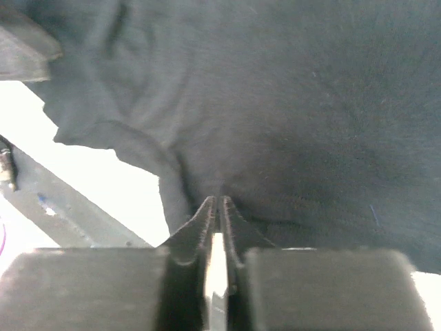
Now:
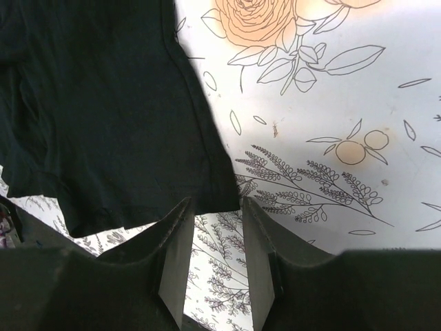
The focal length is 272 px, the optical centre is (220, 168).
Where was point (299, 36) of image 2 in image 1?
out of view
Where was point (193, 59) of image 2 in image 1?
out of view
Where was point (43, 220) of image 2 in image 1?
[58, 173]
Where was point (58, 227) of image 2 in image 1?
[82, 187]
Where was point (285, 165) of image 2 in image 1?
out of view
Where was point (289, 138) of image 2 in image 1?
out of view
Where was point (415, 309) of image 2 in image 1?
on the gripper
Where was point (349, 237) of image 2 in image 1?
out of view
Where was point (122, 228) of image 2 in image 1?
hidden
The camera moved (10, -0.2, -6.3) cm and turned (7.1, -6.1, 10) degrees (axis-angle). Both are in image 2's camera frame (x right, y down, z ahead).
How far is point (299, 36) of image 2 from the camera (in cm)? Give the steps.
Match in image 1: out of view, so can't triangulate
Estimated depth ≈ 10.8 cm
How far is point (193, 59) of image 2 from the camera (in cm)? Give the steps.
Match in image 1: out of view, so can't triangulate
Estimated depth ≈ 13.8 cm
